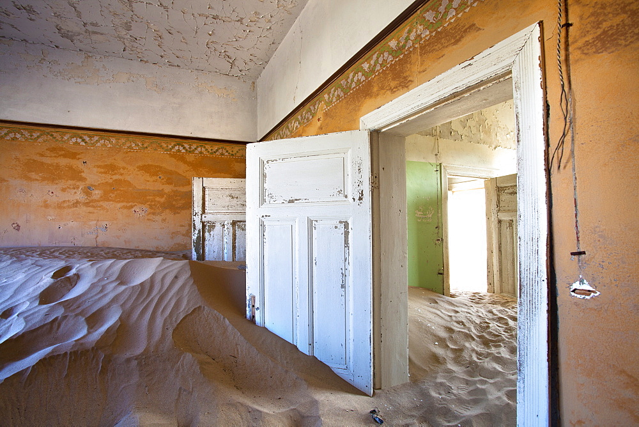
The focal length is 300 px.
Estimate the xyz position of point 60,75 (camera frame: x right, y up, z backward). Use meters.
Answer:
(-3.70, 1.98, -4.23)

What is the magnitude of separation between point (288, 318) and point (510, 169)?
496 cm

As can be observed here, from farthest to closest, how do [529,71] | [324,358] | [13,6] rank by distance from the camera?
[13,6], [324,358], [529,71]

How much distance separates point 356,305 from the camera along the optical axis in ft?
6.63

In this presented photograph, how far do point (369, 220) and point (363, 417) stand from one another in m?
1.19

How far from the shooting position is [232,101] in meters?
5.03

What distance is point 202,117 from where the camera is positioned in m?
4.88

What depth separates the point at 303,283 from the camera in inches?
88.1

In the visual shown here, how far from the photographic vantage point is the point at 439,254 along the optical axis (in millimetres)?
4387

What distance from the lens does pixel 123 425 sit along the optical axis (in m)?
1.38

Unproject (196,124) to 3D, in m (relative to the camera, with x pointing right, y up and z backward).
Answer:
(-2.02, 1.45, -4.85)

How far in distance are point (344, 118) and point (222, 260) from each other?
292 centimetres

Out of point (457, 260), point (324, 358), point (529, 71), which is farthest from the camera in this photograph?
point (457, 260)

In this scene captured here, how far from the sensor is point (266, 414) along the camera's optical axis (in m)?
1.62

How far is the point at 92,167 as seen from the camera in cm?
442

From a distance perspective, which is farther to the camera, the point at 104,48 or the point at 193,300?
the point at 104,48

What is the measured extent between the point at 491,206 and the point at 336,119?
11.6 ft

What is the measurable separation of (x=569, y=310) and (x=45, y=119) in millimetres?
5919

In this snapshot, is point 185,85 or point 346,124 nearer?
point 346,124

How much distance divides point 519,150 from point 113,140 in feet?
17.1

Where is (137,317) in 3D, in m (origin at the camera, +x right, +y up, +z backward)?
(-1.29, -0.73, -2.09)

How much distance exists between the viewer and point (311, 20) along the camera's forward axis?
9.89 feet

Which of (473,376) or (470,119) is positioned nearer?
(473,376)
